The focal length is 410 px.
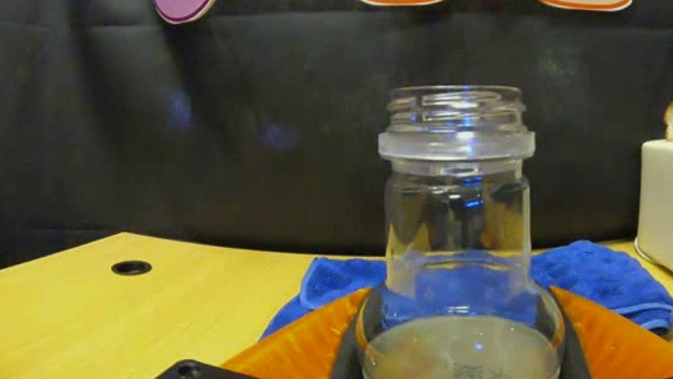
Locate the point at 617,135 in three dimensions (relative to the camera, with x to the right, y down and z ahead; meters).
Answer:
(0.314, -0.060, 0.365)

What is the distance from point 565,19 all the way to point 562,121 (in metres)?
0.133

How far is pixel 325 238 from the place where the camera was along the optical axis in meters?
0.479

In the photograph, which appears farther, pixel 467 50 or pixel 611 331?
pixel 467 50

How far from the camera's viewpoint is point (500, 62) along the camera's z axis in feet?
1.220

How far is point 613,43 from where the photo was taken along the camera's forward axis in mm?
338

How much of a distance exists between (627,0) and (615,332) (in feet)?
1.451

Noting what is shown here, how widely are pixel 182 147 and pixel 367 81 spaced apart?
259 millimetres

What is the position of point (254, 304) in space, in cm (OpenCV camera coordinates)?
(-8.3, 12.3, 36.1)

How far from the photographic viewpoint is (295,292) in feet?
1.275

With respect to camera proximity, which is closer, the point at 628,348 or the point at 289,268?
the point at 628,348

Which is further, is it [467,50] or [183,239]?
[183,239]

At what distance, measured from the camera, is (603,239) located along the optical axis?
1.315 feet

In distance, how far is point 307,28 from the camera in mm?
401

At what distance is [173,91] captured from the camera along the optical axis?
469 millimetres

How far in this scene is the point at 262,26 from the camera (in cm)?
41.2

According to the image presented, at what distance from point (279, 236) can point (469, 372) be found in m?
0.419

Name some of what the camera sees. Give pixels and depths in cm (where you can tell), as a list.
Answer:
- water bottle [460, 313]
- blue cloth [601, 278]: 25.8 cm
- desk [77, 313]
